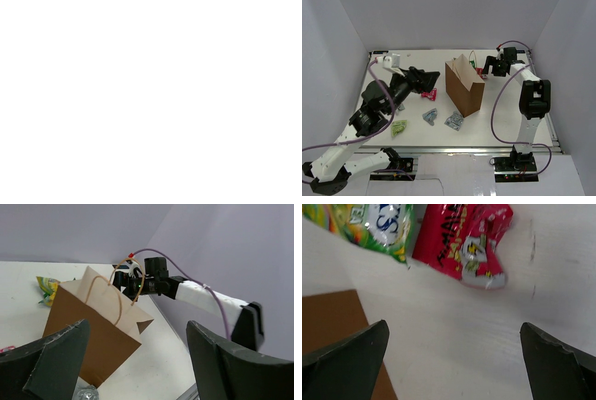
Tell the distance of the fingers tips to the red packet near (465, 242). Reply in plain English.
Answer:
Distance from the fingertips to the red packet near (465, 242): 0.075 m.
